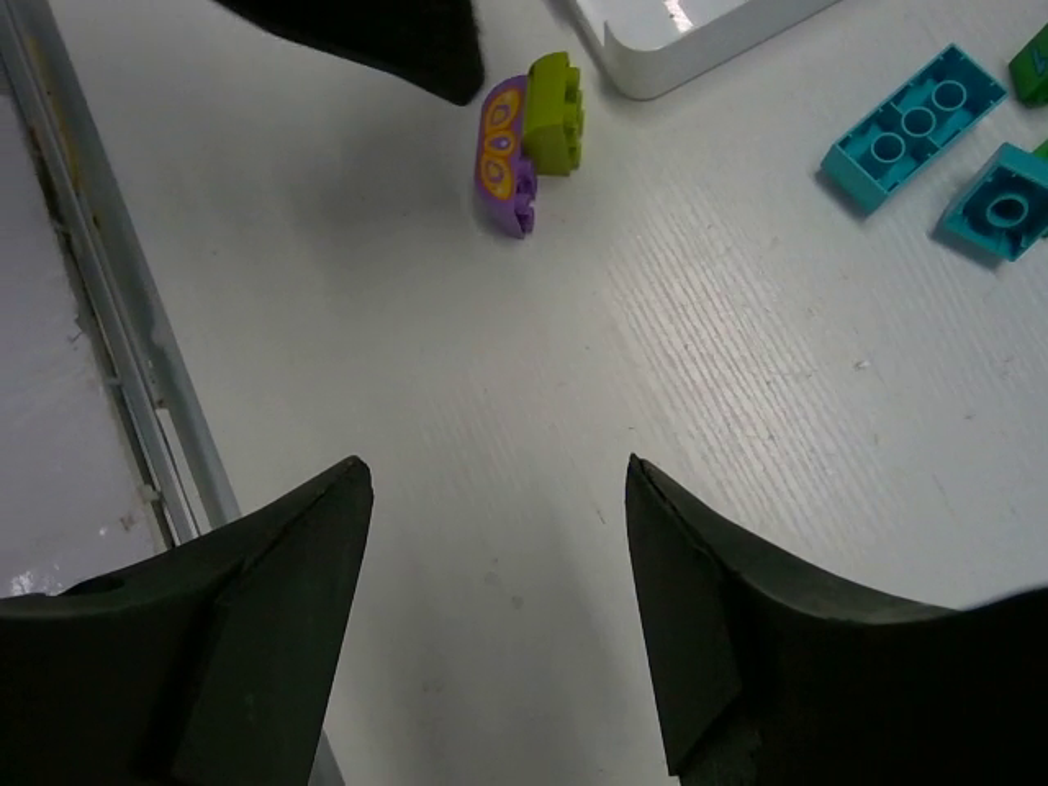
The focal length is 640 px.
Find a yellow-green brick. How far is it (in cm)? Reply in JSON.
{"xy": [554, 94], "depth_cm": 26.0}
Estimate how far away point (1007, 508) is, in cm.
25.9
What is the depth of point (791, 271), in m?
0.282
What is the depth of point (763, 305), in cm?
28.2
